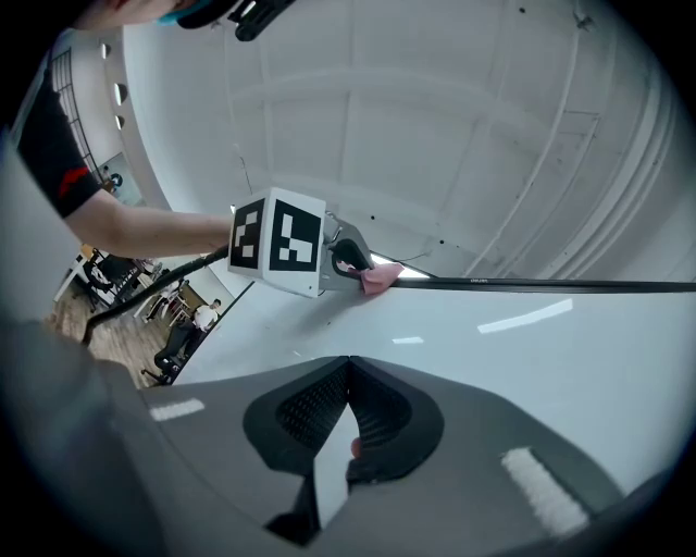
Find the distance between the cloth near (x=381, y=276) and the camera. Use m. 0.24 m
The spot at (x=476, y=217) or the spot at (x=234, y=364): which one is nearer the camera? The spot at (x=234, y=364)
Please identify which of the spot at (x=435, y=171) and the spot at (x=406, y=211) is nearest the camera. The spot at (x=435, y=171)
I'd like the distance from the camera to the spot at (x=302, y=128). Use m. 1.86 m
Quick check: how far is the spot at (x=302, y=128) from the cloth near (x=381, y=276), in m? 2.81 m
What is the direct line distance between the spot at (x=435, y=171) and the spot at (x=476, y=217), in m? 0.78 m
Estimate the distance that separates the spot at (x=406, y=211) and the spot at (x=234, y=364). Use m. 2.41 m
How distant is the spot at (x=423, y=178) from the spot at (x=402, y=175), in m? 0.26 m
